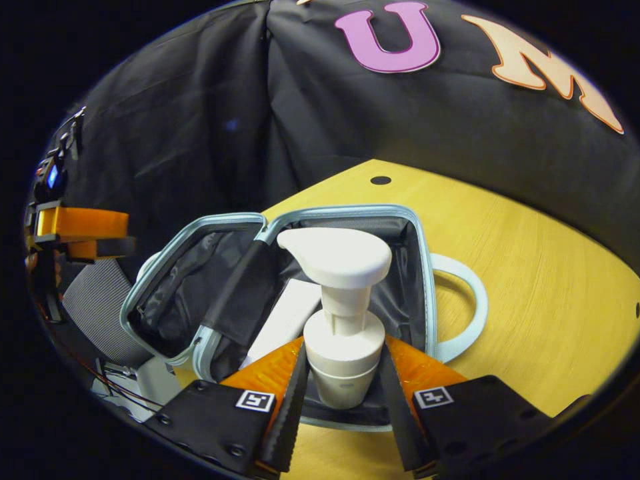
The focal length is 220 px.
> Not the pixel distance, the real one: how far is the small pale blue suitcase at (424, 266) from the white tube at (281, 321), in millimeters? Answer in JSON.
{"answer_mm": 189}
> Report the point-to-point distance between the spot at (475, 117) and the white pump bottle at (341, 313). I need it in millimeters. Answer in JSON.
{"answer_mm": 500}
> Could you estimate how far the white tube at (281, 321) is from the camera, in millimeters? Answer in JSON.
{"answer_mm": 247}
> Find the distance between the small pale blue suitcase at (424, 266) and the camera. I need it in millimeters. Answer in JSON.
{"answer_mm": 225}
